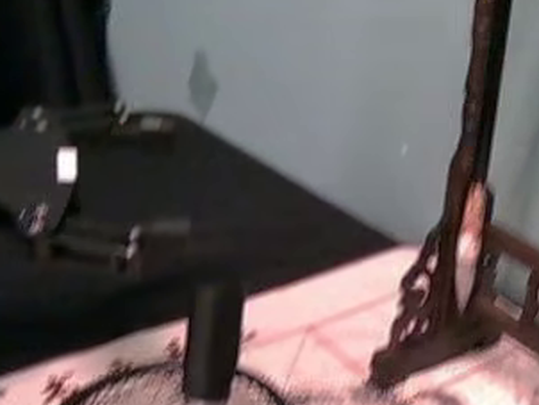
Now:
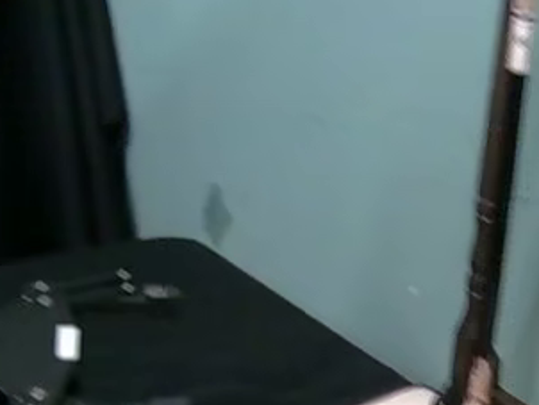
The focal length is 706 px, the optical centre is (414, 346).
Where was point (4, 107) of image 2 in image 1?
out of view
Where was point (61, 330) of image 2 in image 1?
[62, 153]
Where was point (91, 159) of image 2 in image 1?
[69, 27]
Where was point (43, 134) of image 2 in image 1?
out of view
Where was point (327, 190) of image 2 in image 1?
[317, 47]
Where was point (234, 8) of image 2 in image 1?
out of view
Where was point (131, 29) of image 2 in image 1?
out of view
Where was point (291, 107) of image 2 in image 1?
out of view
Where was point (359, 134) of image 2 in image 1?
out of view
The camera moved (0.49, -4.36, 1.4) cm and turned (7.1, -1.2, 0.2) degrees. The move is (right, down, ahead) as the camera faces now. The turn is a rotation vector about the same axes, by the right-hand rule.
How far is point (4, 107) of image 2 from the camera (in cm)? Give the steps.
In image 1: out of view, so can't triangulate
Estimated depth ≈ 85.5 cm
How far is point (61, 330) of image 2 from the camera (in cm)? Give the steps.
In image 1: (62, 153)
Lens distortion: small
Without the rotation = (62, 153) rotated by (-7.1, 1.2, -0.2) degrees = (88, 247)
Parallax in y = 247 - 330 = -83 px
Pixels from centre = 247 - 346 = -99 px
Depth = (focal length * move down - pixels from centre * move ahead) / parallax = (706 * (-4.36) - (-99) * 1.4) / (-83) = (-3078.16 - (-138.6)) / (-83) = -2939.56 / (-83) = 35.4 cm
